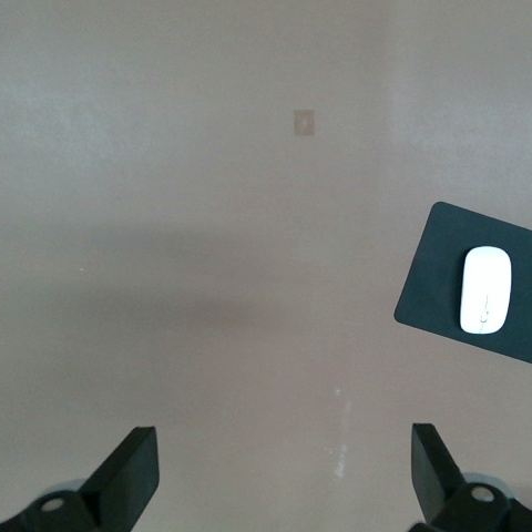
<question>Across, is the mouse bigger than 10 cm? Return a boolean.</question>
<answer>false</answer>
<question>What is the depth value of the mouse? Round it.</question>
<answer>52 cm</answer>
<question>Longest visible extent of the mouse? Round it.</question>
<answer>11 cm</answer>
